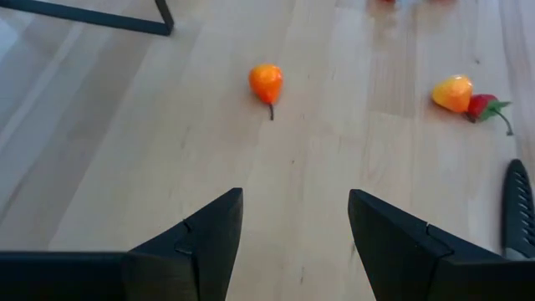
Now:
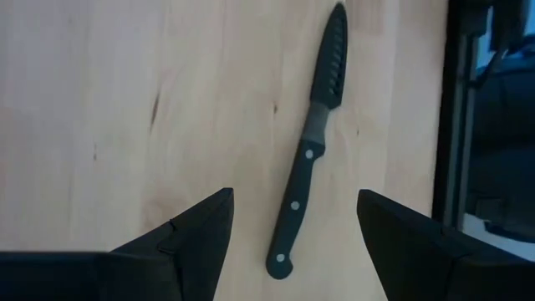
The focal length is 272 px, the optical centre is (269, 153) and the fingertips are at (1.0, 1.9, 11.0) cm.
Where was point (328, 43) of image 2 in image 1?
[511, 187]
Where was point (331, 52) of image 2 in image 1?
[516, 194]
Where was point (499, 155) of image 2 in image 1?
out of view
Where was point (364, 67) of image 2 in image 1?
out of view
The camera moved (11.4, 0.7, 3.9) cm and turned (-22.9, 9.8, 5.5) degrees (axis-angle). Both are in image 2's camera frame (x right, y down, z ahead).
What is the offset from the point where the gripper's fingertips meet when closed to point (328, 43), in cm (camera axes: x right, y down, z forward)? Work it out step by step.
Match in image 1: (511, 187)
Lens distortion: small
Without the rotation = (511, 187) rotated by (22.9, -9.8, -5.5) degrees = (443, 59)
Shift in x = 443 - 328 = 115 px
Pixels from centre = 443 - 269 = 174 px
Depth = (focal length · move right - pixels from centre · move ahead) / shift = (272 · 11.4 - 174 · 3.9) / 115 = (3100.8 - 678.6) / 115 = 2422.2 / 115 = 21.1 cm
Right of the camera = (x - centre x) · depth / focal length = (328 - 269) · 21.1 / 272 = 4.6 cm
Down from the camera = (y - centre y) · depth / focal length = (43 - 153) · 21.1 / 272 = -8.5 cm
From the fingertips = (right, down, depth) - fingertips = (4.6, -8.5, 21.1) - (1.0, 1.9, 11.0) = (3.6, -10.4, 10.1) cm
Is that point where the fingertips would close? no
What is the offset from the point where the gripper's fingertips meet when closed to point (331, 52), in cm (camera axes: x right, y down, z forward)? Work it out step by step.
Match in image 1: (516, 194)
Lens distortion: small
Without the rotation = (516, 194) rotated by (22.9, -9.8, -5.5) degrees = (446, 65)
Shift in x = 446 - 331 = 115 px
Pixels from centre = 446 - 269 = 177 px
Depth = (focal length · move right - pixels from centre · move ahead) / shift = (272 · 11.4 - 177 · 3.9) / 115 = (3100.8 - 690.3) / 115 = 2410.5 / 115 = 21.0 cm
Right of the camera = (x - centre x) · depth / focal length = (331 - 269) · 21.0 / 272 = 4.8 cm
Down from the camera = (y - centre y) · depth / focal length = (52 - 153) · 21.0 / 272 = -7.8 cm
From the fingertips = (right, down, depth) - fingertips = (4.8, -7.8, 21.0) - (1.0, 1.9, 11.0) = (3.8, -9.7, 10.0) cm
Is that point where the fingertips would close? no
